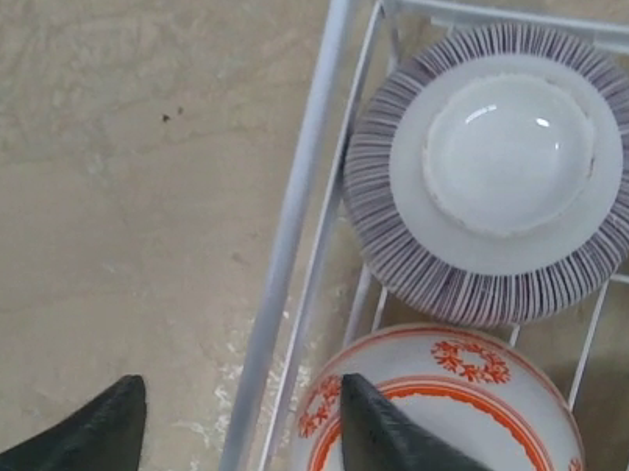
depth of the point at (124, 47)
31.9 centimeters
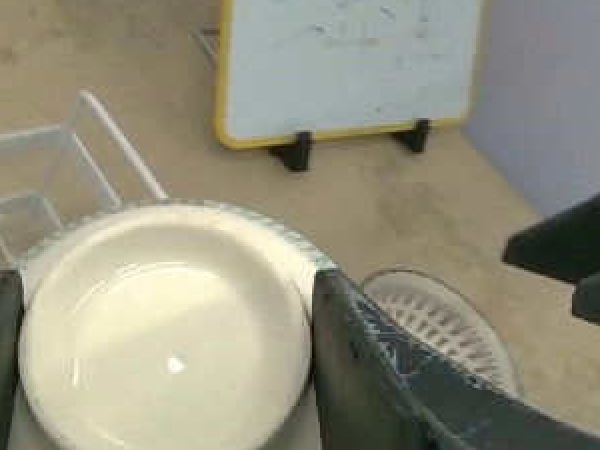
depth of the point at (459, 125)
80.9 centimeters
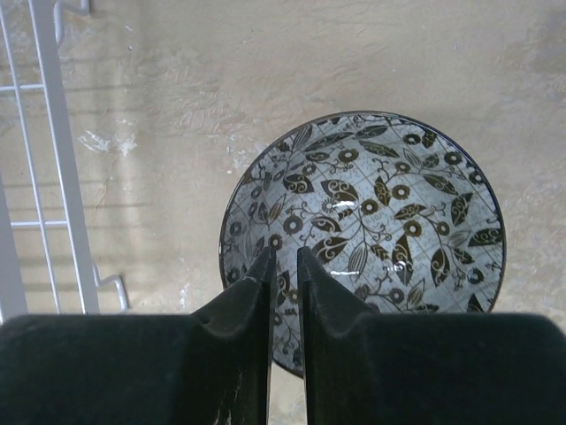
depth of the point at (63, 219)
27.3 centimeters
